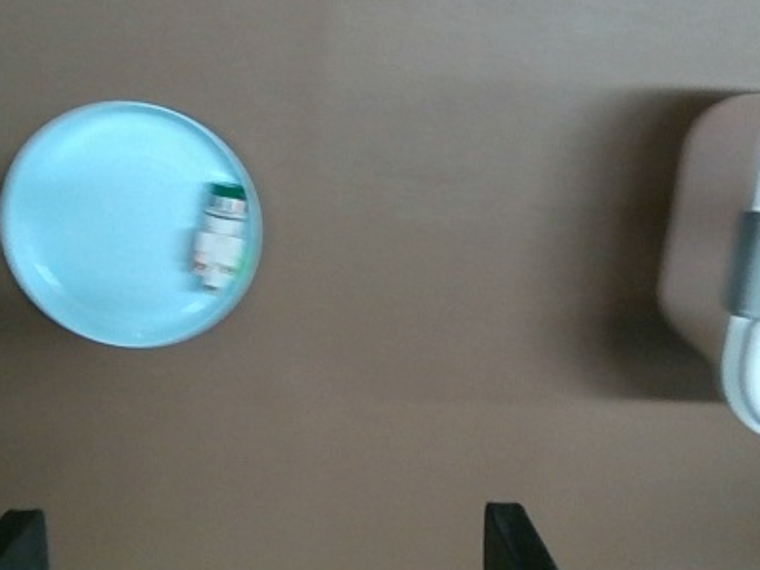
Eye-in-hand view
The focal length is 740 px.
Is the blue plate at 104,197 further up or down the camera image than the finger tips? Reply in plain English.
In the camera image, the blue plate at 104,197 appears further up.

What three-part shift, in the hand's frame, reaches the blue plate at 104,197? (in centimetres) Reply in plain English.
For the jaws to reach the blue plate at 104,197, they need to travel 14.9 centimetres left, 6.1 centimetres up and 39.6 centimetres forward.

